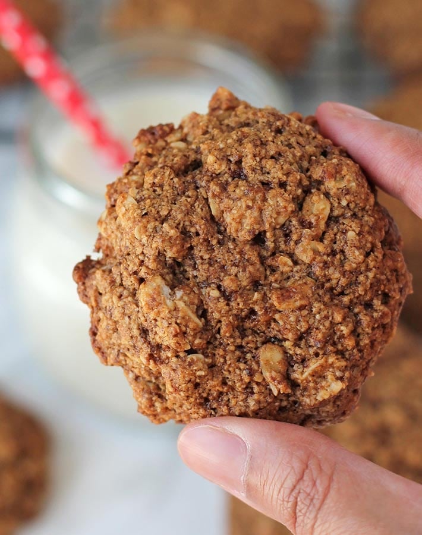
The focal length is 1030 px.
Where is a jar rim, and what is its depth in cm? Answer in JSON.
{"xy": [144, 50], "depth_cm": 30.4}
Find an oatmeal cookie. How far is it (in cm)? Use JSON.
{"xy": [242, 271], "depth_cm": 17.8}
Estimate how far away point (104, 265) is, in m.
0.187
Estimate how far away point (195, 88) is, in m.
0.305
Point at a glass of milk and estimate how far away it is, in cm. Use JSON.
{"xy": [84, 178], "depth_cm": 28.3}
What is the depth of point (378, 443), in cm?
24.7
